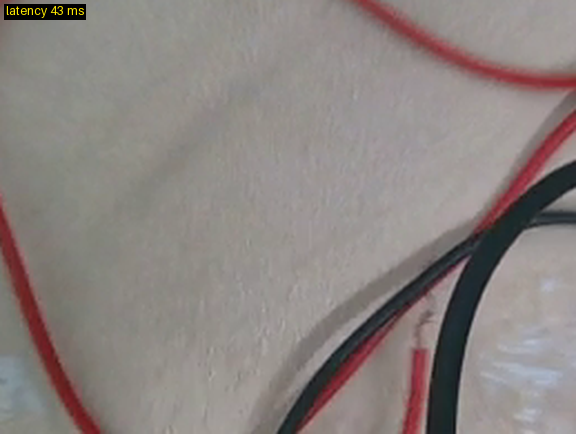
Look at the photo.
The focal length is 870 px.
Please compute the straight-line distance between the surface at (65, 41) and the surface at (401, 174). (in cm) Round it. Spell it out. Seven centimetres.
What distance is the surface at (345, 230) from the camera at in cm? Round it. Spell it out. Eighteen centimetres.
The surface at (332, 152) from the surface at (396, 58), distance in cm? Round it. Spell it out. Two centimetres.
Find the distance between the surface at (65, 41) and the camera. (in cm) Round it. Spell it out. Eighteen centimetres.
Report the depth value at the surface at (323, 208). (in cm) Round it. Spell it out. Eighteen centimetres.
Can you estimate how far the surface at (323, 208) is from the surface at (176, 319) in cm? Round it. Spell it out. Four centimetres.
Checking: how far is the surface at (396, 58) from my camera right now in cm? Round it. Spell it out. Eighteen centimetres.
